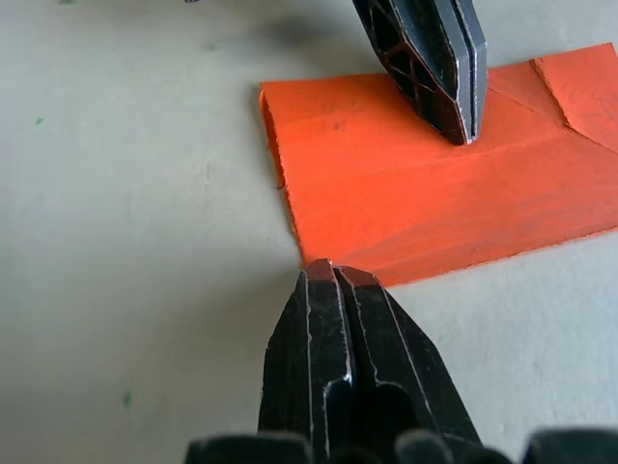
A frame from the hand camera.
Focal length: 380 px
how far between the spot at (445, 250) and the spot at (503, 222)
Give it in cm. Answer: 2.2 cm
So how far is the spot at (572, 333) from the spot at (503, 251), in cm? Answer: 2.9 cm
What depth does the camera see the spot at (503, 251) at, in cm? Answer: 11.3 cm
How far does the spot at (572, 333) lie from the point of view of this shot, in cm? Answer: 10.6 cm
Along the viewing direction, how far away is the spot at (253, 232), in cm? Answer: 11.3 cm
